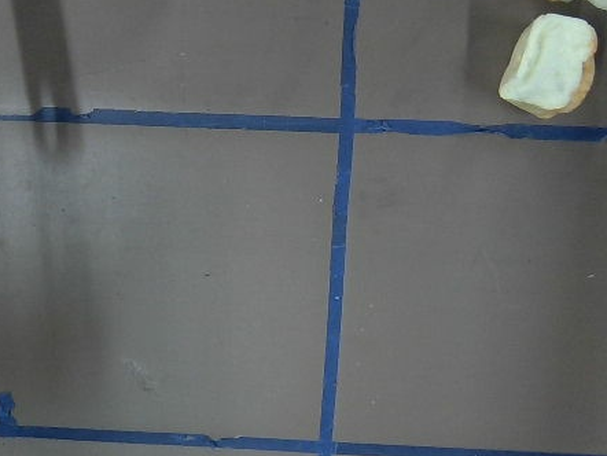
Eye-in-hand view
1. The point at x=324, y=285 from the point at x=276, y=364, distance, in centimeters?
7.0
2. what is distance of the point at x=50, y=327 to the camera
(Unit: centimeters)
45.8
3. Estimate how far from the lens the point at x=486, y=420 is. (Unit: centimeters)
48.2
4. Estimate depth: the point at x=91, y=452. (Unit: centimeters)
47.5
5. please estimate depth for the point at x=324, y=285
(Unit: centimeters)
46.0
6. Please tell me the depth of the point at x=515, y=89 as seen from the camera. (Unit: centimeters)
41.5
